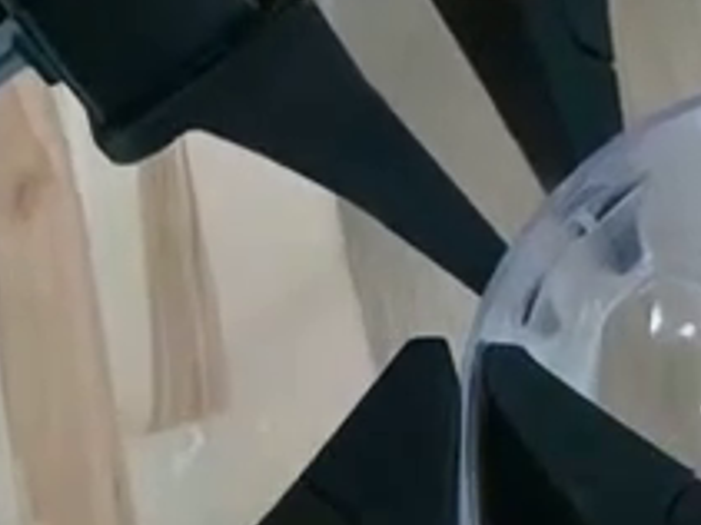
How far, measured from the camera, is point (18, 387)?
0.394 metres

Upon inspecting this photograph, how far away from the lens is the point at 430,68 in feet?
1.234

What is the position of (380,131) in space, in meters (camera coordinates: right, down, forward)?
(0.004, -0.018, 0.146)

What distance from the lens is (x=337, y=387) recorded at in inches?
14.22

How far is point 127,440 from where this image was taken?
378 millimetres

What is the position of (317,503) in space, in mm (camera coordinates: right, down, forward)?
(-2, 16, 73)

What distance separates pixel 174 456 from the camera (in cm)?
37.2

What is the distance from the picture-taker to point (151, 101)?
13.1 centimetres

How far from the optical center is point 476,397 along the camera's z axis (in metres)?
0.097

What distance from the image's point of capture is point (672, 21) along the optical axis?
0.354 m

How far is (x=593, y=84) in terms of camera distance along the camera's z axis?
157mm

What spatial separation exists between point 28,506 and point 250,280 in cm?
11.0

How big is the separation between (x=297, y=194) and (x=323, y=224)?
0.015 metres

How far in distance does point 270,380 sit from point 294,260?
0.041 metres

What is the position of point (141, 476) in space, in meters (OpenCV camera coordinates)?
(-0.070, 0.072, 0.374)

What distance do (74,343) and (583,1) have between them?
284 mm
